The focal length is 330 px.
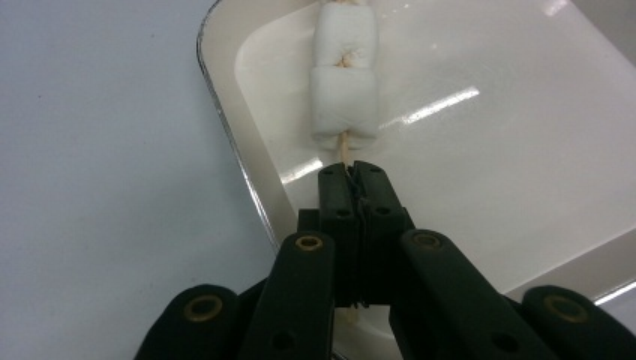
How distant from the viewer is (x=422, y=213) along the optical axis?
0.366 ft

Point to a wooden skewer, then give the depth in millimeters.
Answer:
(342,147), 102 millimeters

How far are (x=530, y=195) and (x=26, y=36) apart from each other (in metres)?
0.237

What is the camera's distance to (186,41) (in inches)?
5.87

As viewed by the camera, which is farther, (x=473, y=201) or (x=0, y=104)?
(x=0, y=104)

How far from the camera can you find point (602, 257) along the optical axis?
0.102 metres

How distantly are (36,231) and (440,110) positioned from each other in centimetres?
16.5

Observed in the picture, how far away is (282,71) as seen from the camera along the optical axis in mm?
136

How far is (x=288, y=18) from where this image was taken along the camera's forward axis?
0.466 feet

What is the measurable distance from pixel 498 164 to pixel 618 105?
4.8 cm

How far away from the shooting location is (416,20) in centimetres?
13.6

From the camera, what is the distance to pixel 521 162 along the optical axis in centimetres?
11.3

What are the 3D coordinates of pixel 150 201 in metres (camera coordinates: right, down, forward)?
(-0.065, 0.008, 0.127)

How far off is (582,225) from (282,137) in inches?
4.21

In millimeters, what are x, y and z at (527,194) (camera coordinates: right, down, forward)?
(71, 5, 110)

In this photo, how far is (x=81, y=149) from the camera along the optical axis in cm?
13.8

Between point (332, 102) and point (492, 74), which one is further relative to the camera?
point (492, 74)

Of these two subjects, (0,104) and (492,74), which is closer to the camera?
(492,74)
